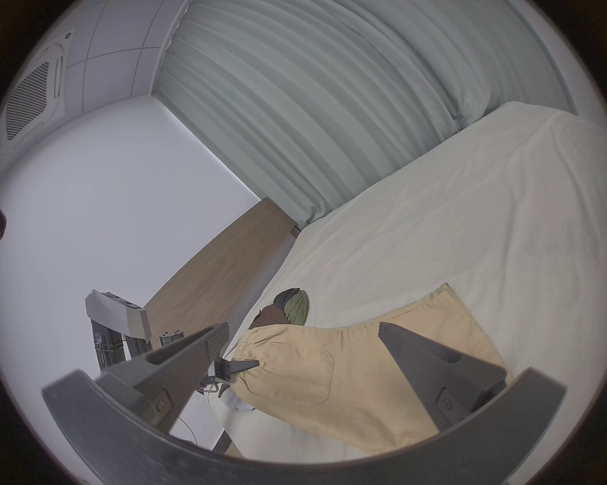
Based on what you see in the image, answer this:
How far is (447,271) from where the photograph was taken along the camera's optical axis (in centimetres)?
27.6

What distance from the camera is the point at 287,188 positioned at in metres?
1.37

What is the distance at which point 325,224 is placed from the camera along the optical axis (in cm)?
119.9

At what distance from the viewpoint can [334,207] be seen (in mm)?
1352

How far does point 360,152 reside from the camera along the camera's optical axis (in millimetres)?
999

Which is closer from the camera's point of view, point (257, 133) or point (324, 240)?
point (324, 240)

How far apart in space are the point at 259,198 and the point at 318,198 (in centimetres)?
58.4

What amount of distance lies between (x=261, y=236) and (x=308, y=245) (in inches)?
16.94

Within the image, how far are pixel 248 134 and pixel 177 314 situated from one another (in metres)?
1.38

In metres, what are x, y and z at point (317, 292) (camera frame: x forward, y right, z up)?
(0.605, 0.055, -0.188)

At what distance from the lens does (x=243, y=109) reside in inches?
40.60

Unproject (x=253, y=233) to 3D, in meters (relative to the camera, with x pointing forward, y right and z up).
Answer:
(1.267, -0.389, 0.078)

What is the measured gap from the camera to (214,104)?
3.445 feet

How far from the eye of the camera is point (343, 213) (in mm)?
1097

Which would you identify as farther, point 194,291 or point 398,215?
point 194,291

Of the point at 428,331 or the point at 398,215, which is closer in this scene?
the point at 428,331

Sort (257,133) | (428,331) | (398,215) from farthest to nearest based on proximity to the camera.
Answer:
(257,133), (398,215), (428,331)

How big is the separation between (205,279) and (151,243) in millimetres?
437

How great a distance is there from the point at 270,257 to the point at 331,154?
901mm

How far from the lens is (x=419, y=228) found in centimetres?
43.5

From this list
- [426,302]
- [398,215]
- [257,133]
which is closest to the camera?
[426,302]

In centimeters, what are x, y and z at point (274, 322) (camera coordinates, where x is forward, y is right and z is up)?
(57.9, -10.9, -29.9)

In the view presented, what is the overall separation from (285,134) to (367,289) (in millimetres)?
1224
